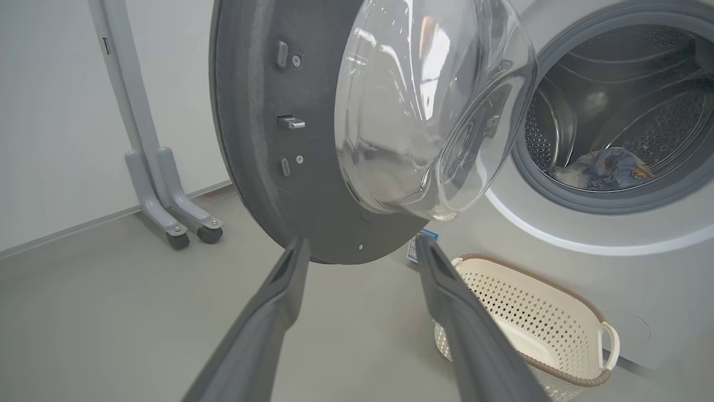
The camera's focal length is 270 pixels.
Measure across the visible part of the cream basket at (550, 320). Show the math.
True span ~ 24.8 cm
Edge pixels: (509, 264), (598, 385)
Span in the image = sqrt((598 - 509)**2 + (385 - 264)**2) = 150 px
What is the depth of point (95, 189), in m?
0.647
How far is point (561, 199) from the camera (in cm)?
49.7
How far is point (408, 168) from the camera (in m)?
0.252
